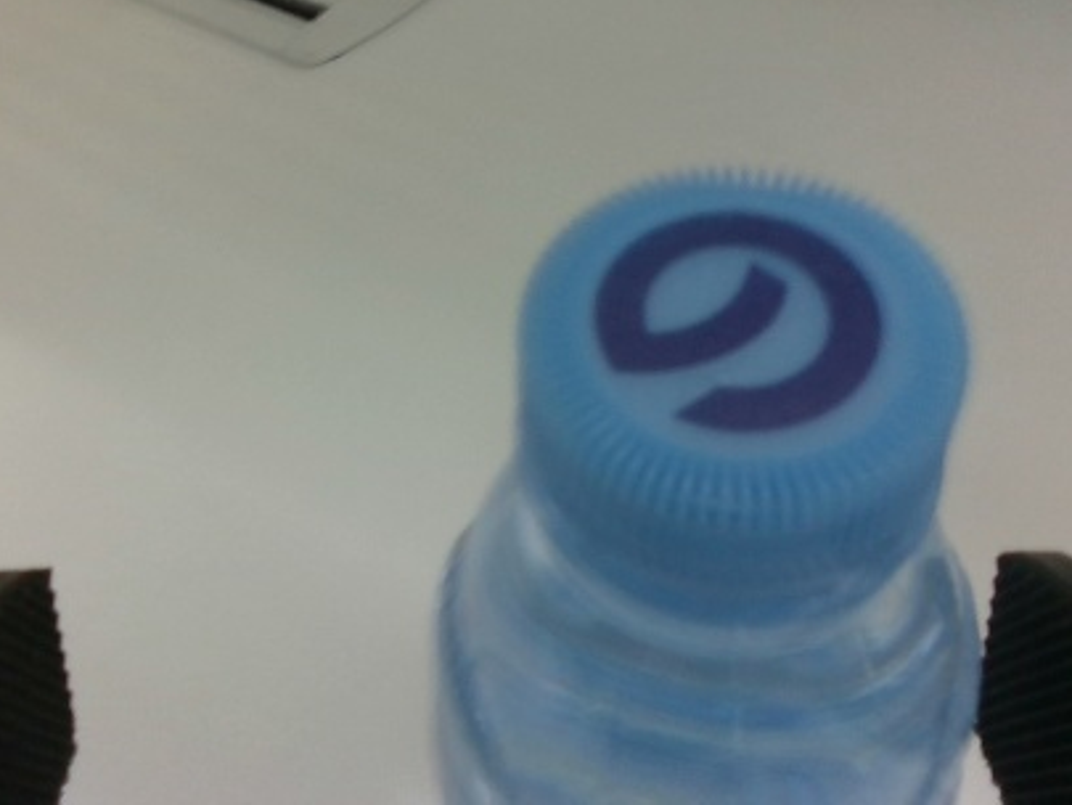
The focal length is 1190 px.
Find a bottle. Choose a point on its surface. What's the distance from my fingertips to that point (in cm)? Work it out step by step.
Where the fingertips would meet: at (540, 658), depth ≈ 11.9 cm
Bottle: at (710, 628), depth ≈ 23.1 cm
Ahead = object depth − fingertip depth = 23.1 − 11.9 = 11.2 cm
Right of the fingertips ≈ 4.0 cm
Down from the fingertips ≈ 2.5 cm
Total distance = √(ahead² + right² + down²) = √(11.2² + 4.0² + 2.5²) = 12.2 cm
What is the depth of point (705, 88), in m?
0.32
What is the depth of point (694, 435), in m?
0.25
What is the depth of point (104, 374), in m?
0.28
